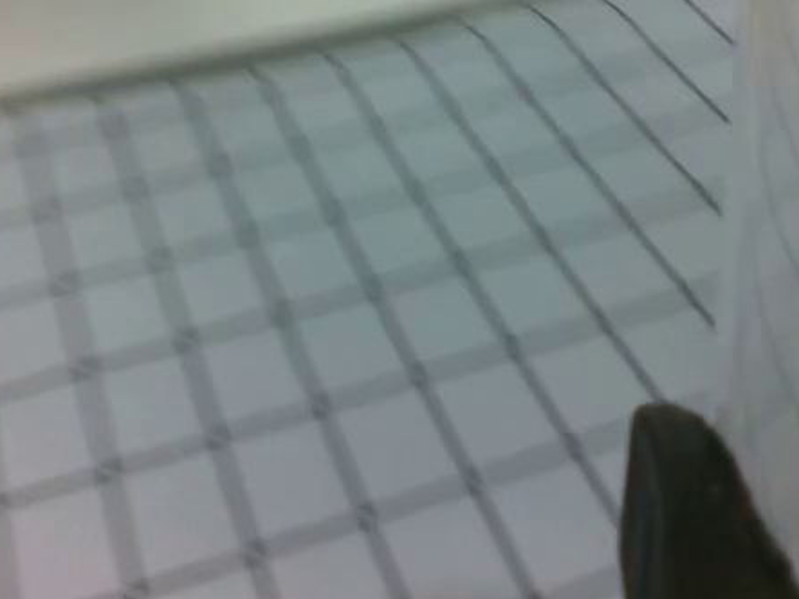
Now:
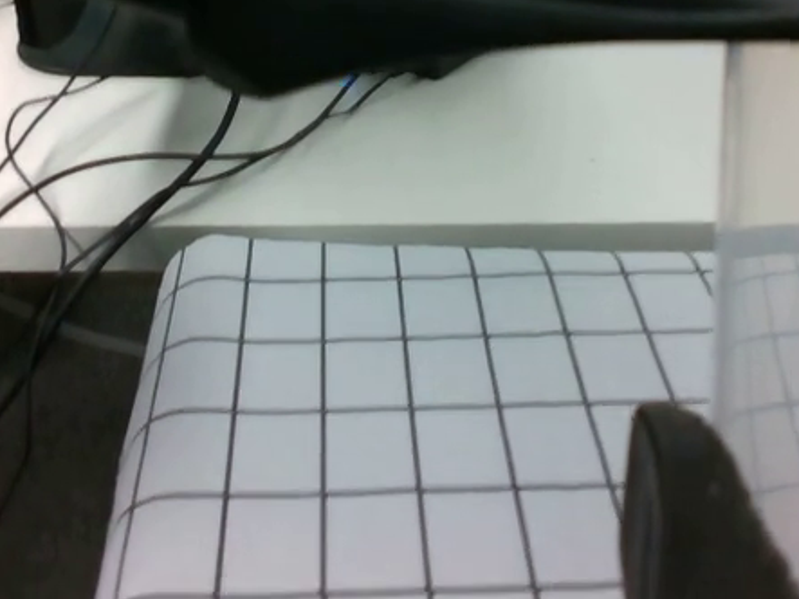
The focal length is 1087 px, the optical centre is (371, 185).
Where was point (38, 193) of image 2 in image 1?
out of view
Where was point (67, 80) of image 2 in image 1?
out of view
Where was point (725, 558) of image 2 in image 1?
on the gripper
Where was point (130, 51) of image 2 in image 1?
out of view
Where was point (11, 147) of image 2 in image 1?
out of view
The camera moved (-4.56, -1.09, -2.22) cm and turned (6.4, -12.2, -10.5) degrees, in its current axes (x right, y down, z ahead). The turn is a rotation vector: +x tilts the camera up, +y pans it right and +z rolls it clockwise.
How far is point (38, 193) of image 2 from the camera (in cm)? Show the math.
Same point in image 1: out of view, so can't triangulate
Depth ≈ 53.2 cm
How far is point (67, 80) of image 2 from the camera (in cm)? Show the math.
Same point in image 1: out of view, so can't triangulate
Depth ≈ 62.5 cm
